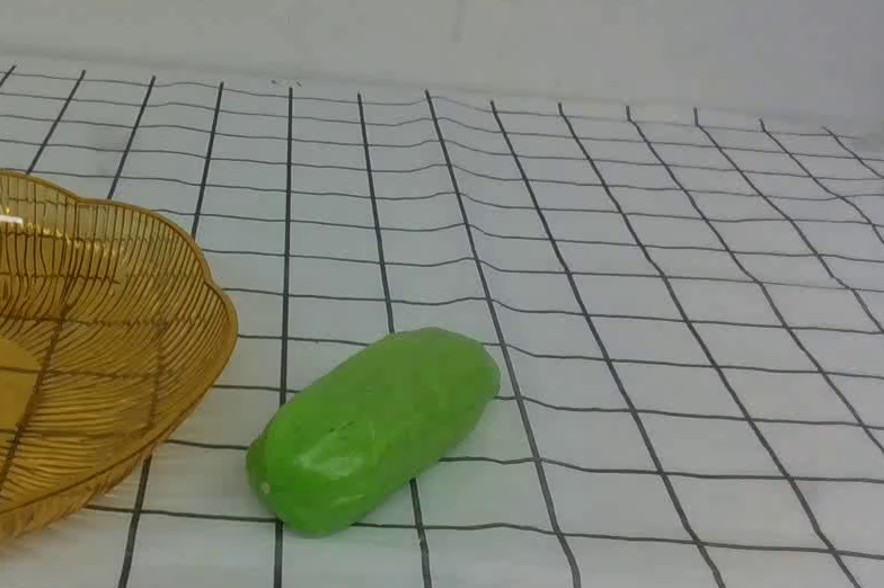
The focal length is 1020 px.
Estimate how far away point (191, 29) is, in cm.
71.9
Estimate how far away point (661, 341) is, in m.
0.465
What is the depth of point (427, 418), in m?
0.339
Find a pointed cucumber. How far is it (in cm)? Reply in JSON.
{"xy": [369, 426], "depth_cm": 32.2}
